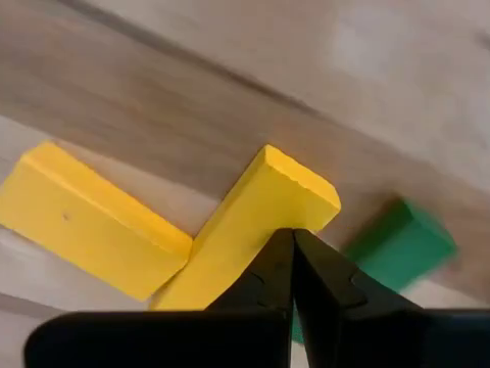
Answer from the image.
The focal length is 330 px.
### Need depth of the green block near x=403, y=245 from the camera.
A: 30 mm
B: 57 mm
C: 110 mm
C: 110 mm

### Check the length of the small yellow block near x=56, y=202.
A: 58 mm
B: 34 mm
A: 58 mm

### Distance, the small yellow block near x=56, y=202 to the green block near x=403, y=245?
A: 39 mm
B: 66 mm
C: 111 mm
C: 111 mm

### Give the depth of the small yellow block near x=56, y=202 relative to the camera.
A: 18 mm
B: 33 mm
C: 58 mm
D: 102 mm
D: 102 mm

